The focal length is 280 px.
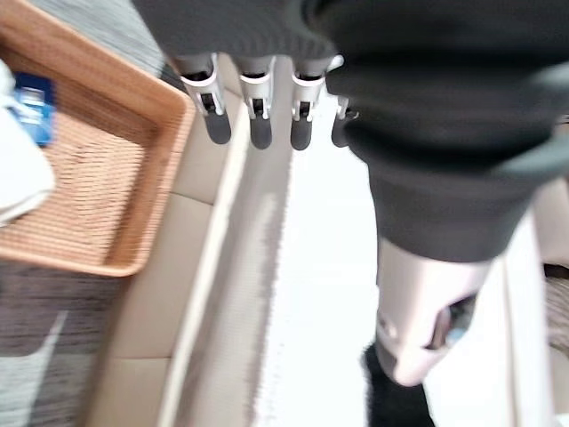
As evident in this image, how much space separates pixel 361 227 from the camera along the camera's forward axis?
421mm

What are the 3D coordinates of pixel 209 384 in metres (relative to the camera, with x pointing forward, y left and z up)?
(0.358, 0.105, -0.201)

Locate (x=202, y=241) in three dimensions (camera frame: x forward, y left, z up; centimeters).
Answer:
(45.1, 14.5, -2.0)

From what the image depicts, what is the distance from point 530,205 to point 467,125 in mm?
28

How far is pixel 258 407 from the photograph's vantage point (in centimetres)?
31.8

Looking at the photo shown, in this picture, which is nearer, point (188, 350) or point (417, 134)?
point (417, 134)

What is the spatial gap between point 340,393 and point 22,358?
1.794 ft

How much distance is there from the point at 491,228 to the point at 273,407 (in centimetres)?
32.2

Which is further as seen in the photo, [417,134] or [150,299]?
[150,299]

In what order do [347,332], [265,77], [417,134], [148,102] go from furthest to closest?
[148,102] → [347,332] → [265,77] → [417,134]

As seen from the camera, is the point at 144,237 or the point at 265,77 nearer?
the point at 265,77

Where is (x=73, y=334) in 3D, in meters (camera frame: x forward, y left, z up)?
(0.529, 0.417, -0.200)

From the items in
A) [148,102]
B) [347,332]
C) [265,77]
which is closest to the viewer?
[265,77]

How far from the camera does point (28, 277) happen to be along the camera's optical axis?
19.63 inches

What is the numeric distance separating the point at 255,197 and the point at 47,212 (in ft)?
1.075

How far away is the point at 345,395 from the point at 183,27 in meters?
0.389

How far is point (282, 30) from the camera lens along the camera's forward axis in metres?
0.066

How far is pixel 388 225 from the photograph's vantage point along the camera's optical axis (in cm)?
8.2

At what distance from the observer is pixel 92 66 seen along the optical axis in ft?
1.343

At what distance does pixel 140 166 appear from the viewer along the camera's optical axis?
52.6 cm

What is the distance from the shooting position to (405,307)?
0.095 metres

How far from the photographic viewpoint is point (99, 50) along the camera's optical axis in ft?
1.264
